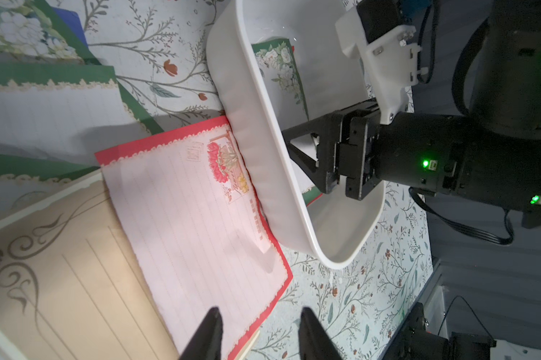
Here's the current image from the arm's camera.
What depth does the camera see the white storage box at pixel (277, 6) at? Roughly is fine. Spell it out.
Twenty-four centimetres
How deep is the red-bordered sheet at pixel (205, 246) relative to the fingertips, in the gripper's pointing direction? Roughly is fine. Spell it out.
Eight centimetres
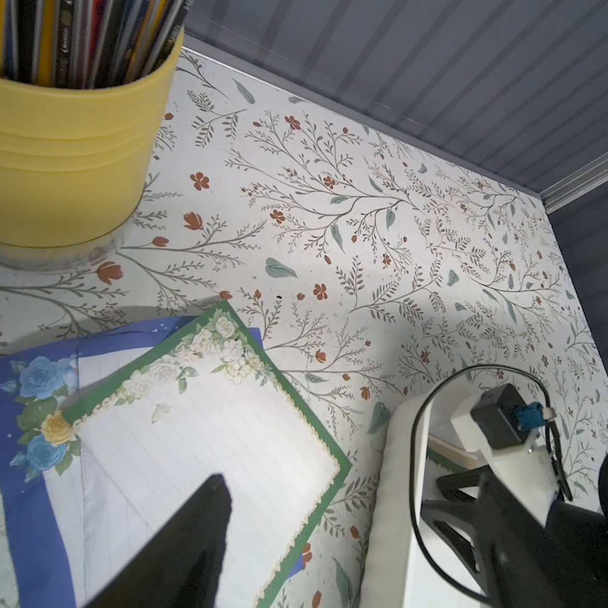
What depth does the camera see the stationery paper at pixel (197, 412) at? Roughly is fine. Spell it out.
Twenty-four centimetres
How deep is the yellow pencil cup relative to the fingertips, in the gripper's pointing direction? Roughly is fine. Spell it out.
Eight centimetres
